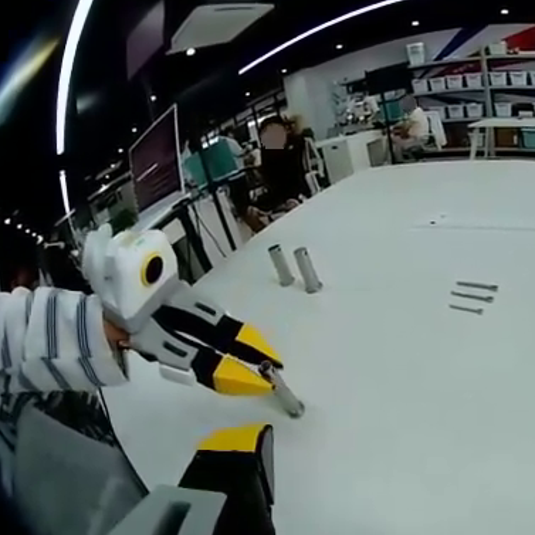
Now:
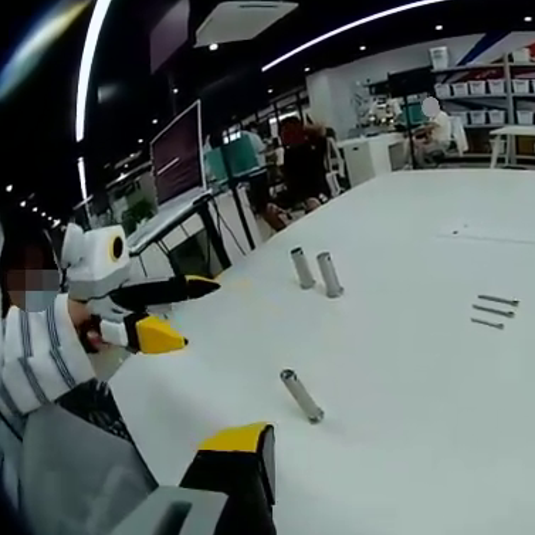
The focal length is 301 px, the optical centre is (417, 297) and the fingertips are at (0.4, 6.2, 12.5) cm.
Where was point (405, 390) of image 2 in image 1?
[386, 381]
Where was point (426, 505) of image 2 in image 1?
[414, 498]
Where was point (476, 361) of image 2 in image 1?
[456, 347]
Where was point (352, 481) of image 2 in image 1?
[338, 476]
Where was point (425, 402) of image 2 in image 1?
[407, 391]
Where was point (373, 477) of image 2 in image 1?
[359, 470]
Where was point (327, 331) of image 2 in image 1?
[307, 326]
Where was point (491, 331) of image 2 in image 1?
[471, 317]
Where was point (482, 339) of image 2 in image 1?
[462, 327]
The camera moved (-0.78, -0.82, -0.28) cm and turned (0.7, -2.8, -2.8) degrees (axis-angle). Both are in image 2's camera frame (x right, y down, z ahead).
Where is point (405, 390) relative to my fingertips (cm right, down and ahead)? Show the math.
In image 1: (386, 381)
Lens distortion: small
With the camera's turn undone = (386, 381) rotated by (-0.7, 2.8, 2.8) degrees = (397, 383)
Shift in x = 397 − 405 = -8 px, too small to triangulate
Estimated depth ≈ 27.3 cm
Right of the camera ≈ -1.2 cm
Down from the camera ≈ 8.8 cm
Offset = (right, down, depth) − fingertips = (-1.2, 8.8, 27.3) − (0.4, 6.2, 12.5) = (-1.6, 2.6, 14.8) cm
Is that point where the fingertips would close? no
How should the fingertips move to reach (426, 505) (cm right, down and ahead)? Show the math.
In image 1: (414, 498)
Lens distortion: too large to triangulate
Estimated depth ≈ 17.9 cm
Right of the camera ≈ 0.6 cm
Down from the camera ≈ 15.0 cm
Offset = (right, down, depth) − fingertips = (0.6, 15.0, 17.9) − (0.4, 6.2, 12.5) = (0.2, 8.8, 5.4) cm
Is that point where the fingertips would close? no
